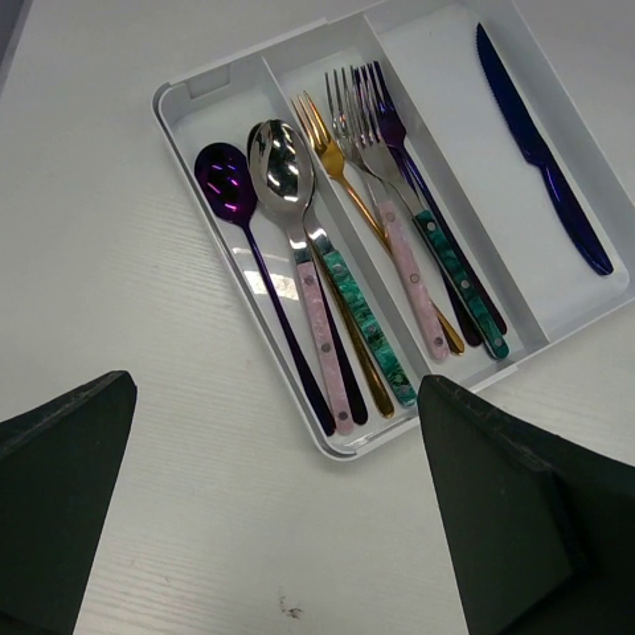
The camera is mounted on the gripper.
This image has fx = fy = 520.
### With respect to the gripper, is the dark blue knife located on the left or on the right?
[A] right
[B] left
A

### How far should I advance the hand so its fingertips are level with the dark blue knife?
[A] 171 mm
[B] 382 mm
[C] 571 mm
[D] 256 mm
D

